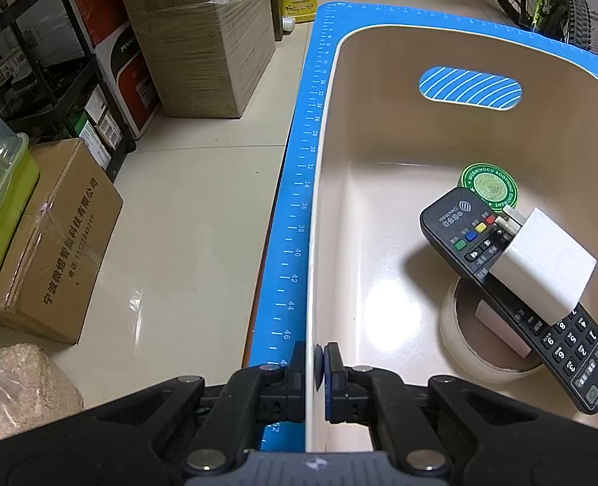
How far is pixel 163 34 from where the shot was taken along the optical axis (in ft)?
2.538

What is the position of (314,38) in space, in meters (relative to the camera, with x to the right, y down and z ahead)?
(0.016, -0.250, 0.407)

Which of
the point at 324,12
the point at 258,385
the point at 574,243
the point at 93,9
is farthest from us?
the point at 93,9

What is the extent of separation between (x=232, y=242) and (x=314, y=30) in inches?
19.31

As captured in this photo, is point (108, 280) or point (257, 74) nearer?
point (108, 280)

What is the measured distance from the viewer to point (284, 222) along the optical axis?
0.268m

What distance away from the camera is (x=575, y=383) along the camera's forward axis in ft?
0.513

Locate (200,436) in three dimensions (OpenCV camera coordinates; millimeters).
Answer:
(-19, 37, 63)

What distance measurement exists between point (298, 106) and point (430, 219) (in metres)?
0.186

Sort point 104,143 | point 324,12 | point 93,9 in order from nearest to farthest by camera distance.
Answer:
point 324,12
point 93,9
point 104,143

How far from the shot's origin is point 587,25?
0.458 meters

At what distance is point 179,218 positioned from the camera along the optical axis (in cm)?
84.0

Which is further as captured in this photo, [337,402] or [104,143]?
[104,143]

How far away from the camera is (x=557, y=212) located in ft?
0.820

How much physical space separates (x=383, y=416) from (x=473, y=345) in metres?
0.160

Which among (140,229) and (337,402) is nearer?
(337,402)

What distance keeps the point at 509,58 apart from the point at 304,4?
1271 mm

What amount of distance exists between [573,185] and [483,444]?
266mm

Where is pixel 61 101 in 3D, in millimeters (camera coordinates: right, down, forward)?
(-525, -315, 660)

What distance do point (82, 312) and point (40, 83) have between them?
0.533 metres

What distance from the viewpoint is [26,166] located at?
1.961 ft

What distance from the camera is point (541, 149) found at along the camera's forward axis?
0.826ft

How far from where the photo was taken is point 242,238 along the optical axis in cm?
80.0
